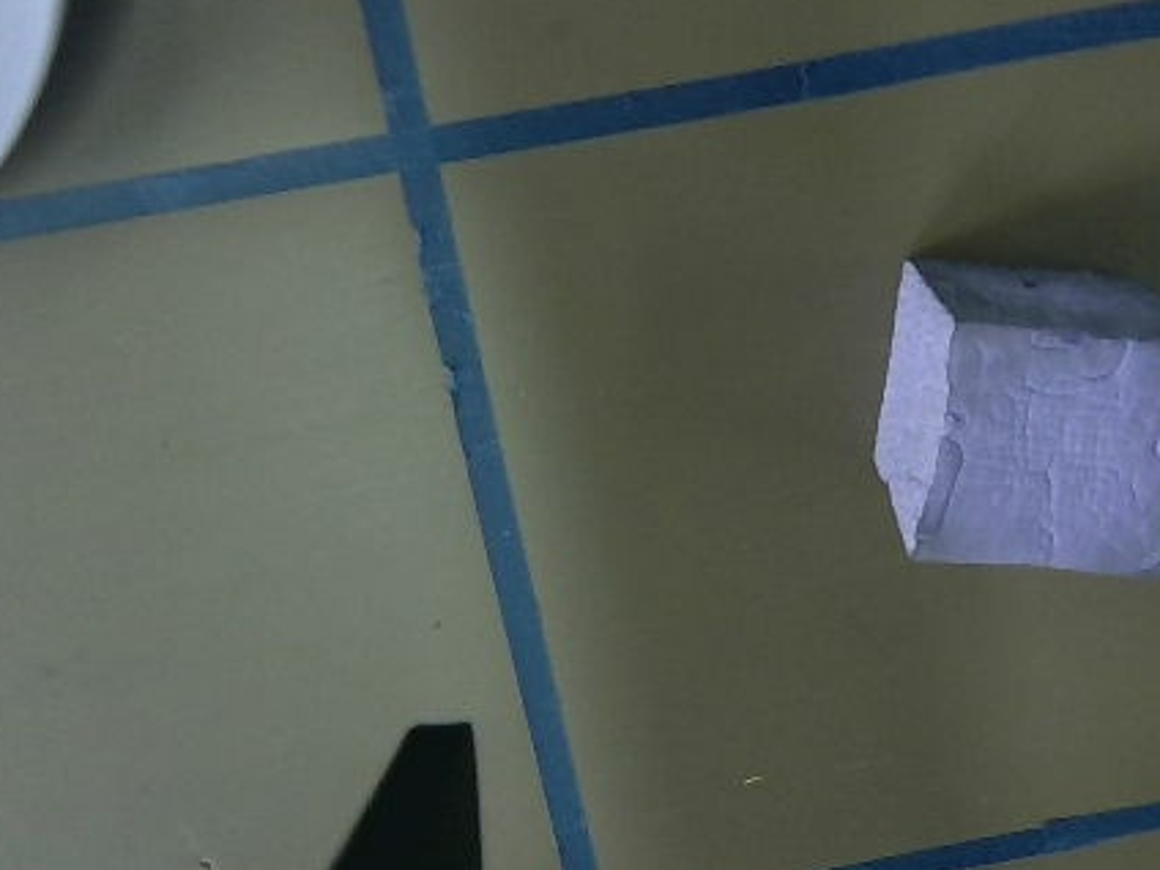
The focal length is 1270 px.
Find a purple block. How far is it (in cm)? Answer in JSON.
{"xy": [1051, 425], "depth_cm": 29.8}
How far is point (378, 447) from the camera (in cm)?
33.7
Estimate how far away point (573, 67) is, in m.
0.316
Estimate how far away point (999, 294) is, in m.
0.321
